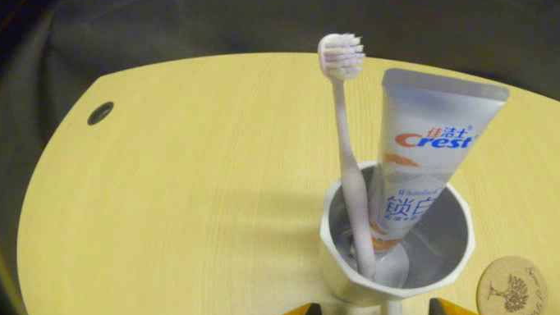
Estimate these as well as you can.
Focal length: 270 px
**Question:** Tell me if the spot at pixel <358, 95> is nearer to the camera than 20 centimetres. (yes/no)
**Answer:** no

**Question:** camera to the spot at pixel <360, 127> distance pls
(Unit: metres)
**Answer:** about 0.323 metres

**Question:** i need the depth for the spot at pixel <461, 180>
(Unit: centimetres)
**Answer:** about 24.5 centimetres

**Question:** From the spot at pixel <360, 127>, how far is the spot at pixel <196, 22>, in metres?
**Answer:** about 0.404 metres

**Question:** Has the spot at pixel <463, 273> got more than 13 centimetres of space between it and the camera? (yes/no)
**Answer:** yes

